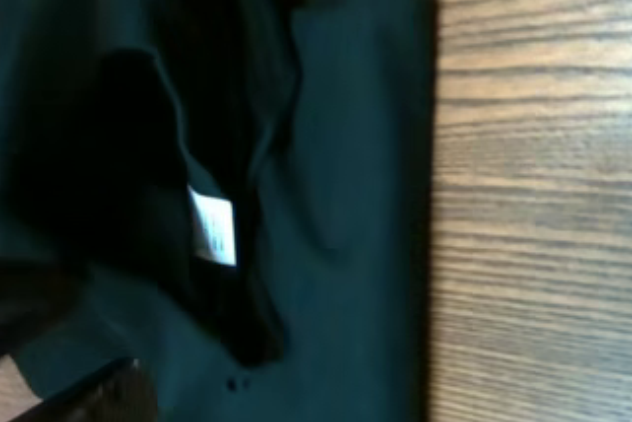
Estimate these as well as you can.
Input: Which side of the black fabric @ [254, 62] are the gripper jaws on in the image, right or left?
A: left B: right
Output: B
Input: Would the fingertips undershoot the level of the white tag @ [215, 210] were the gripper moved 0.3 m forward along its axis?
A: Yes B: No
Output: B
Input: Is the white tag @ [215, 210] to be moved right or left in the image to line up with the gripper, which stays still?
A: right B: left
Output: A
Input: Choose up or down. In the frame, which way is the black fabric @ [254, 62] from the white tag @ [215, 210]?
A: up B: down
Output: A
